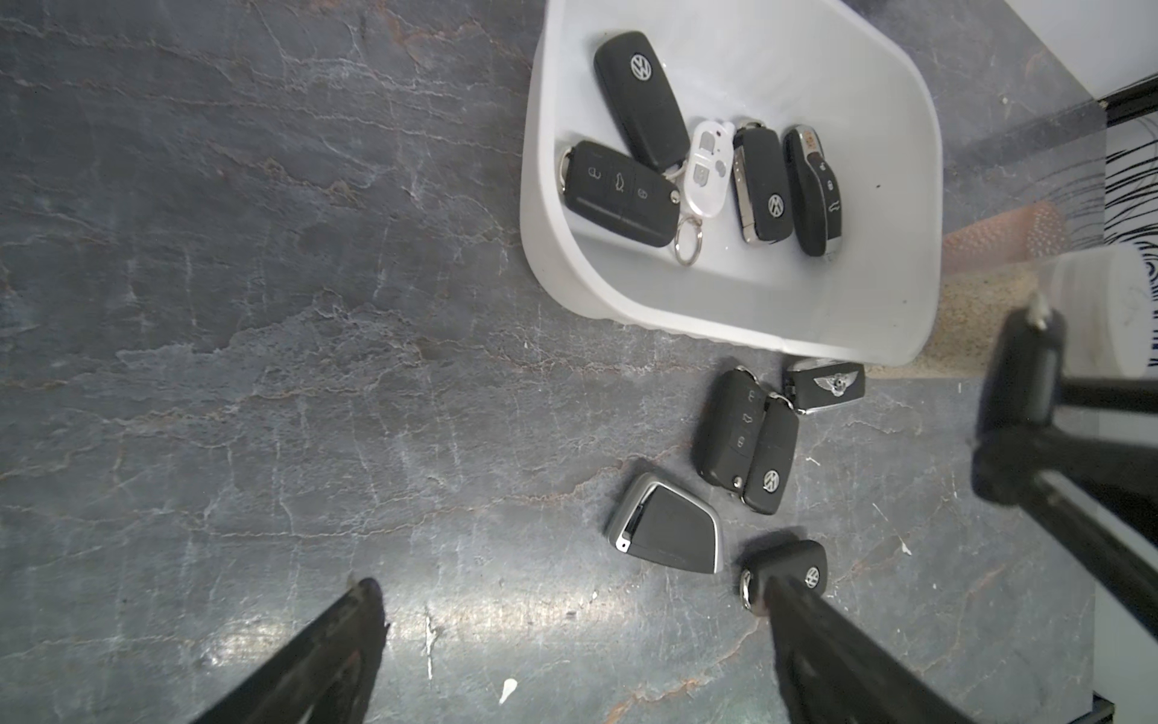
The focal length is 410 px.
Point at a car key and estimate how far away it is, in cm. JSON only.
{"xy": [633, 79], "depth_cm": 20.3}
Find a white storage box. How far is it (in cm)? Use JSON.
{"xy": [781, 64], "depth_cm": 22.8}
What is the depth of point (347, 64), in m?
0.17
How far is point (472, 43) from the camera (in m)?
0.19
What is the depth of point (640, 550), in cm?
20.7
